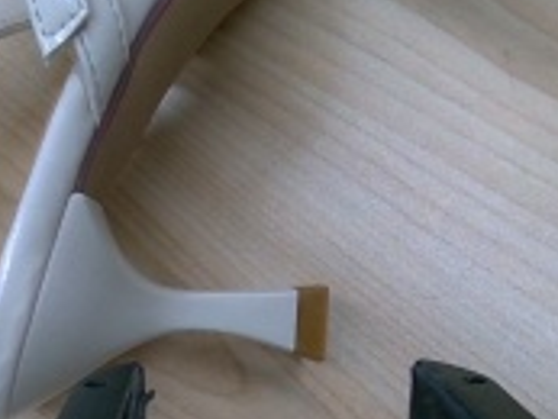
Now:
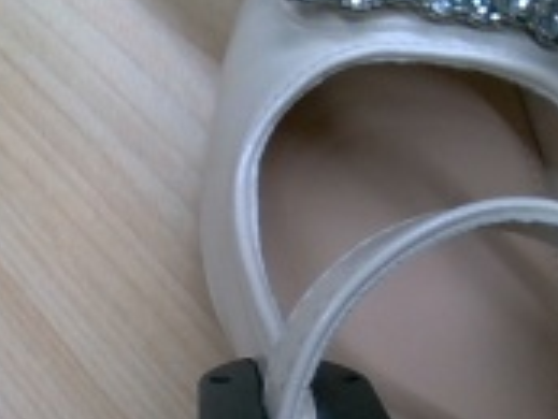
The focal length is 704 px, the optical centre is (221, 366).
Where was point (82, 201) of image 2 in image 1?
out of view
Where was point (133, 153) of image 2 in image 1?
out of view
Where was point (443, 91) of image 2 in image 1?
out of view
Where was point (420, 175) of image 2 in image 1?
out of view
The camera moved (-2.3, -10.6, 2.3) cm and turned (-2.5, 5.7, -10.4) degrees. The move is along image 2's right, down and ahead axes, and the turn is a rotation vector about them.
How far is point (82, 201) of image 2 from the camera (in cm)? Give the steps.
In image 1: out of view, so can't triangulate
Depth by eye ≈ 14.9 cm
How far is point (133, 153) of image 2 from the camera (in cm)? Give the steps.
In image 1: out of view, so can't triangulate
Depth by eye ≈ 15.1 cm
